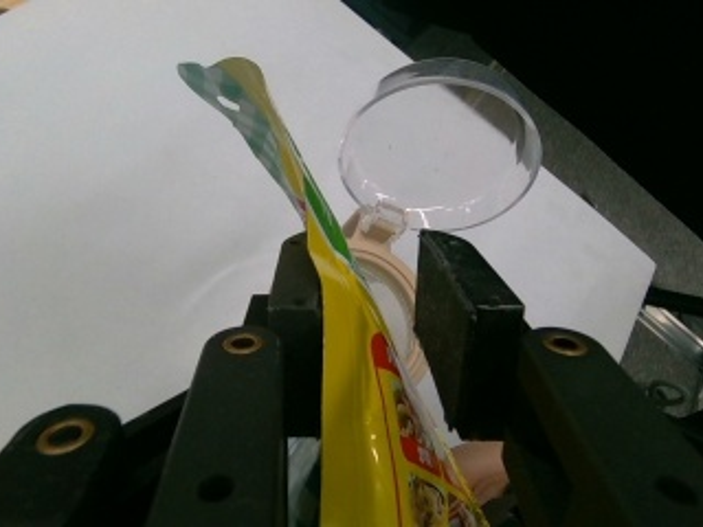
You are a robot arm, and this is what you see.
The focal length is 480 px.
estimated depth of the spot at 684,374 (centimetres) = 137.3
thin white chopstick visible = no
